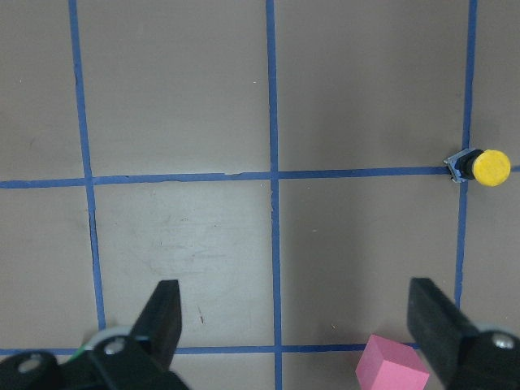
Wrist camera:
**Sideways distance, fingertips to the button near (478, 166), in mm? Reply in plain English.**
Measured left/right from the fingertips, the button near (478, 166) sits 208 mm right.

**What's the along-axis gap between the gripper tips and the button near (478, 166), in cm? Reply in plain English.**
The axial distance from the jaws to the button near (478, 166) is 26 cm.

